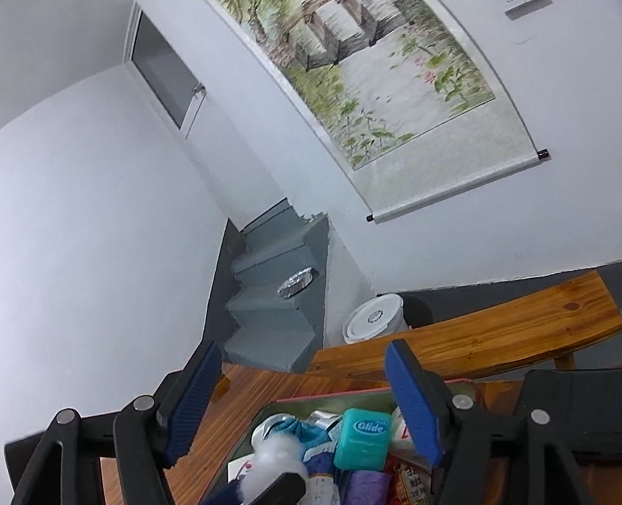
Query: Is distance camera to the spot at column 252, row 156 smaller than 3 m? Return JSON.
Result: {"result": true}
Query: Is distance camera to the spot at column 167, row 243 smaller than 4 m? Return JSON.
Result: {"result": true}
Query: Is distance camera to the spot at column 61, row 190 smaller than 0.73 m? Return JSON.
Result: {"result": false}
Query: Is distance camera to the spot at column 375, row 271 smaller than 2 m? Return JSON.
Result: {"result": true}
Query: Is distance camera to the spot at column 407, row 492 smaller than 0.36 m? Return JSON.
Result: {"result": true}
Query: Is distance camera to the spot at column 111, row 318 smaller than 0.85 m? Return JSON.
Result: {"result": false}
